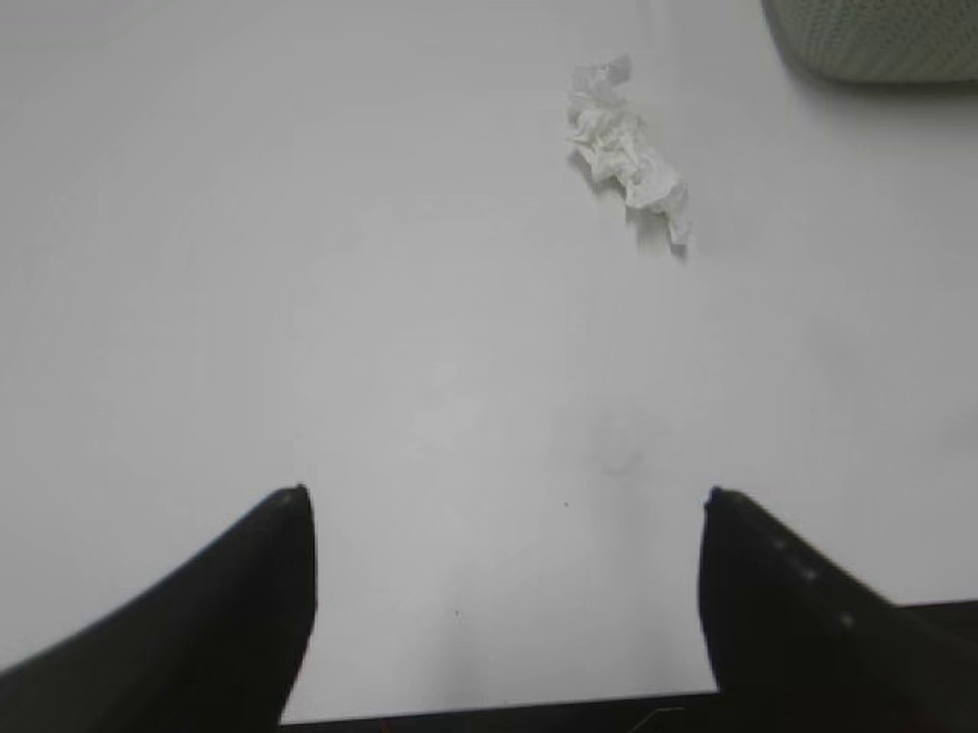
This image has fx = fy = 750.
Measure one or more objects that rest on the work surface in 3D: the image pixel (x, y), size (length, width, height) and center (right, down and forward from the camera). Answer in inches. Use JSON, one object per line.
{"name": "crumpled white tissue", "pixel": [608, 133], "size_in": [3.6, 1.3, 1.6], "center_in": [2.5, -3.8, 13.6]}

